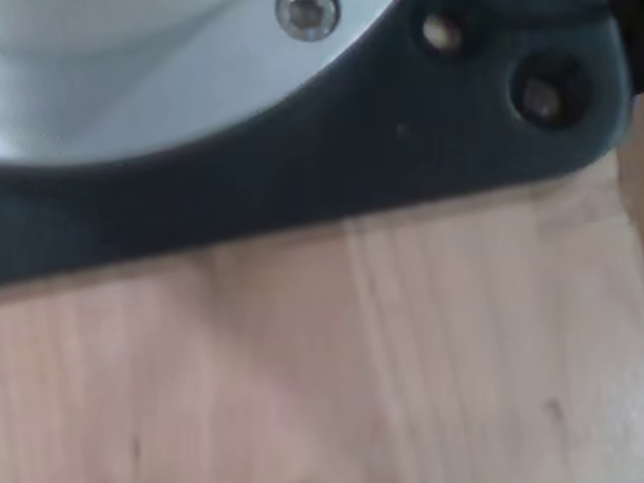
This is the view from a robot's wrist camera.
The distance from the camera to the point at x=103, y=131 comes out to 16.7 centimetres.
The point at x=267, y=206 is at a depth of 17.9 centimetres.
The point at x=328, y=471 is at a depth of 18.0 centimetres.
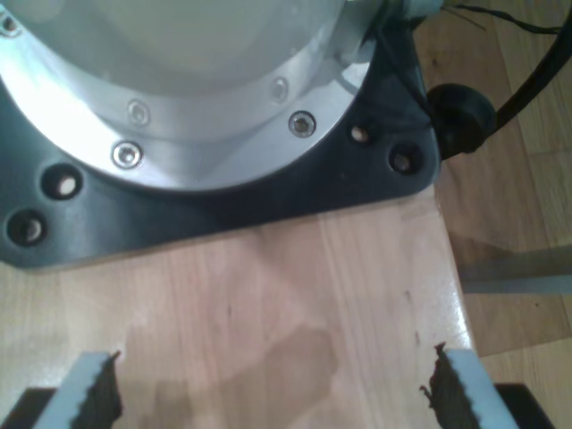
The distance from the camera to the point at x=315, y=338 comes out to 17.9 centimetres.
The point at x=232, y=172 is at a depth of 16.8 centimetres.
The point at x=351, y=165 is at a depth of 18.3 centimetres.
